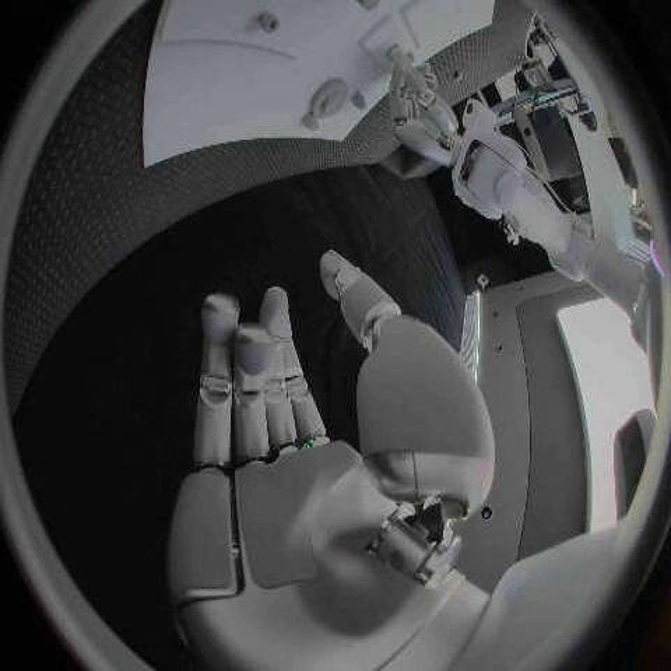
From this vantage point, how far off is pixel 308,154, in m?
Close to 0.328 m.
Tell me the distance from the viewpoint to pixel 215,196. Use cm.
The depth is 24.6 cm.
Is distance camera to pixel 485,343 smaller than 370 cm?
Yes.
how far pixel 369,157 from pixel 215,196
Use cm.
roughly 55.2 cm
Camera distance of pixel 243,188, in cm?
Depth: 28.7 cm.
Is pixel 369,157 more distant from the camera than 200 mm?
Yes.
